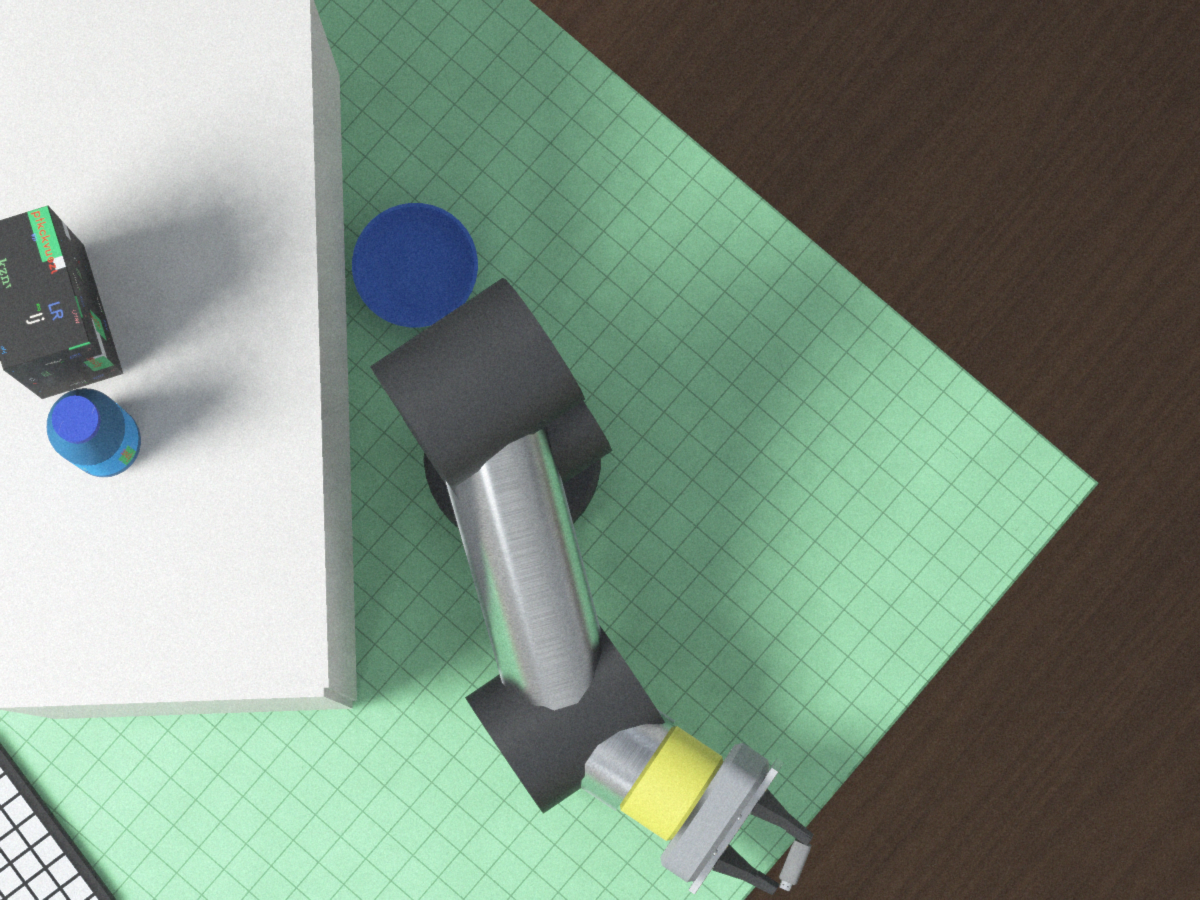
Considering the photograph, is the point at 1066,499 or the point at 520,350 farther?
the point at 1066,499

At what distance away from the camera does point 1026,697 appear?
141.19 inches

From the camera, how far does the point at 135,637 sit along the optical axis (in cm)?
238.8

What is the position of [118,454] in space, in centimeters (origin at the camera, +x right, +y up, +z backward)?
(-32.0, -0.3, -233.0)

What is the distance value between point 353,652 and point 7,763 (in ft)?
0.905

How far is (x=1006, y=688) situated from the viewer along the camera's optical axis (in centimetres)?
358.7

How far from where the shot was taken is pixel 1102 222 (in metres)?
3.637

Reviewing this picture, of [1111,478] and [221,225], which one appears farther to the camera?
[1111,478]

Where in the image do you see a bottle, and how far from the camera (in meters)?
(93, 432), 2.263 meters

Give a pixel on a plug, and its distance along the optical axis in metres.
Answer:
(794,864), 2.572 metres

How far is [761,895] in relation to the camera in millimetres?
3565

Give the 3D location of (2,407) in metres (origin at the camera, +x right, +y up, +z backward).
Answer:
(-0.410, 0.029, -2.404)

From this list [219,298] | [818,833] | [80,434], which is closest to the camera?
[80,434]

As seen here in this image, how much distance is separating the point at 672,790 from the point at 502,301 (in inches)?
15.54

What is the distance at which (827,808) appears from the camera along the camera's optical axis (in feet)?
11.726

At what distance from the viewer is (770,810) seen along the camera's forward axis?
2.556 meters

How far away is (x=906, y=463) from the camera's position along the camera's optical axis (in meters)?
2.695

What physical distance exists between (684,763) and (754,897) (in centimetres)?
104.4

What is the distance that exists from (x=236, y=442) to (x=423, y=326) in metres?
0.319
